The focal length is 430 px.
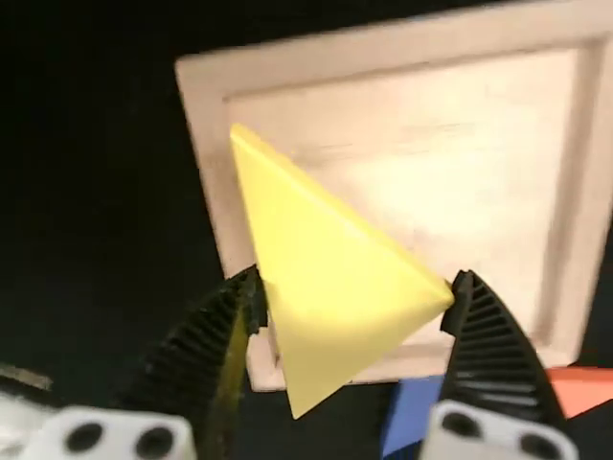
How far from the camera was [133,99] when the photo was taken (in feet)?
0.427

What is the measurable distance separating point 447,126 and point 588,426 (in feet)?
0.542

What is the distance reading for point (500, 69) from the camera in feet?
0.414

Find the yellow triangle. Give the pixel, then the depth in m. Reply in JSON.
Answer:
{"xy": [329, 279], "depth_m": 0.118}

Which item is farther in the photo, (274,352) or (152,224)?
(274,352)

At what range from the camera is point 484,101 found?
132mm

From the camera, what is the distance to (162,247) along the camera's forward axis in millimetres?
153

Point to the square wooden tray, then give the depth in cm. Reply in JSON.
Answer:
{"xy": [206, 162], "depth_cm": 13.7}

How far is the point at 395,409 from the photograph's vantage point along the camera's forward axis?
185 mm

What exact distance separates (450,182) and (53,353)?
6.56 inches

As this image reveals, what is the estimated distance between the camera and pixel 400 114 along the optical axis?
0.134 m

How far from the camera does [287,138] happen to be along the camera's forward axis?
137 mm

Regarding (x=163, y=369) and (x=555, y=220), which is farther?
(x=555, y=220)

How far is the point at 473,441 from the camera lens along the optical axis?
0.233 ft

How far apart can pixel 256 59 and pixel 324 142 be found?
0.105ft

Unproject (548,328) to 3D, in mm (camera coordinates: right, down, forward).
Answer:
(96, 41, 169)

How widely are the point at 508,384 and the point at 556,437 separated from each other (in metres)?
0.014

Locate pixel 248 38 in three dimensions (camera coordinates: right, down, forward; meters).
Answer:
(-0.015, -0.052, 0.123)

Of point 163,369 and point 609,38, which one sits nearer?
point 163,369
